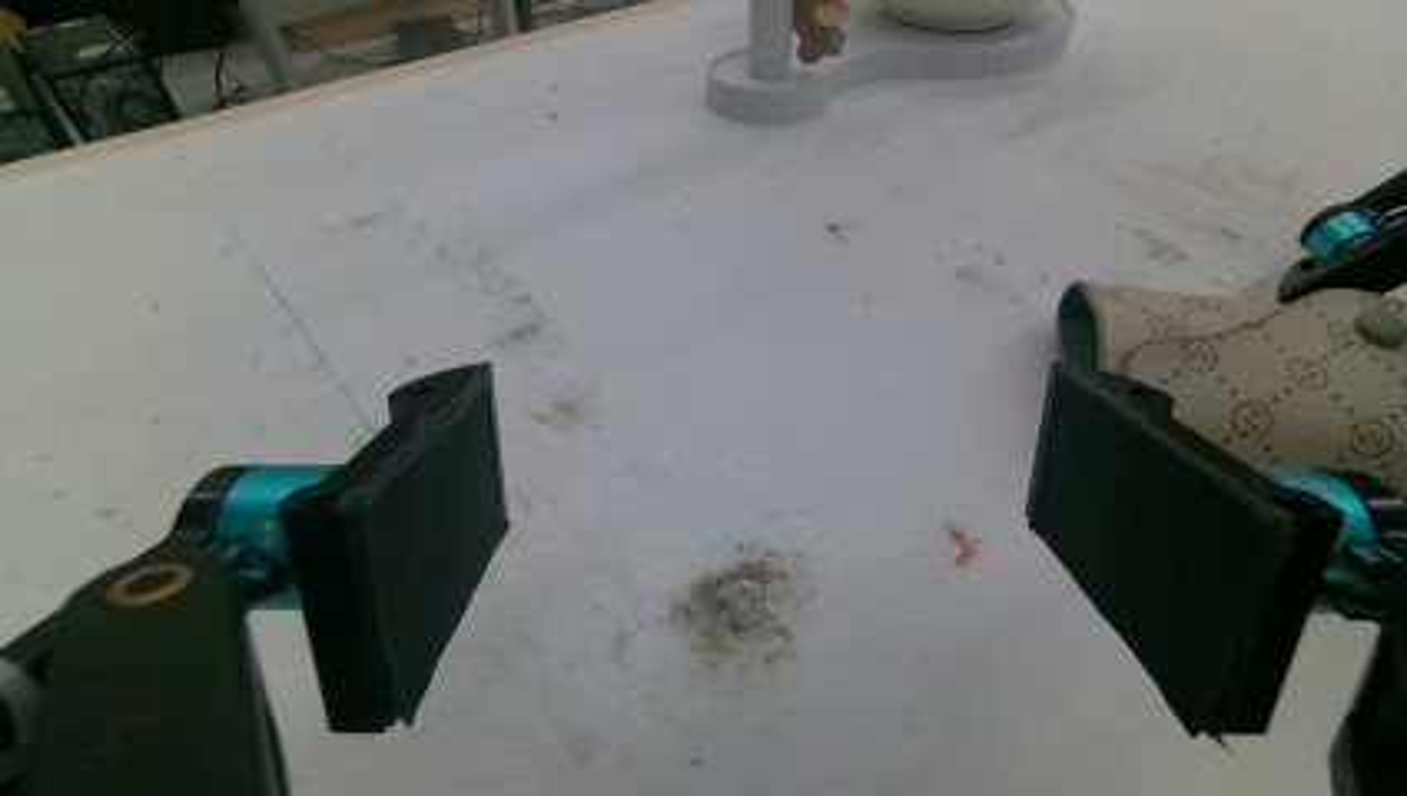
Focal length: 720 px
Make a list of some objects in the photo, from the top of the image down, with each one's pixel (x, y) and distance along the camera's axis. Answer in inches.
1. grey plastic stand: [761, 84], 13.3 in
2. beige patterned pouch: [1319, 379], 6.6 in

